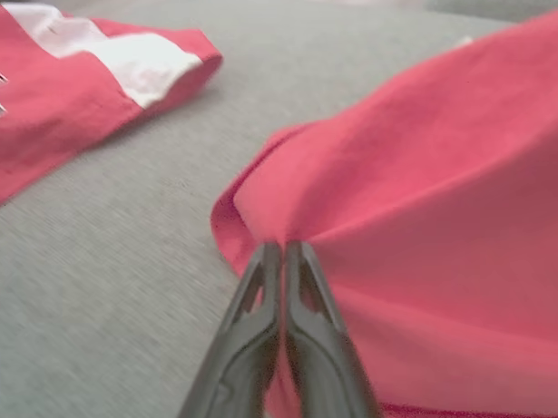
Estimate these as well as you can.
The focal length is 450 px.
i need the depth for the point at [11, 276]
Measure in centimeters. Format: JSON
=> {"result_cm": 18.6}
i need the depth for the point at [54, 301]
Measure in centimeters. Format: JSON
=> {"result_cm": 17.2}
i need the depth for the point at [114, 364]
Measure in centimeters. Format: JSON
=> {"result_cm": 14.7}
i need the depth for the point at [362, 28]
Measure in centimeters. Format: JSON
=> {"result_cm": 31.2}
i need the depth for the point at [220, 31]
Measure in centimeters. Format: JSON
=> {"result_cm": 34.7}
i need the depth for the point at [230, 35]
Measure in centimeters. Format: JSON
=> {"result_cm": 33.3}
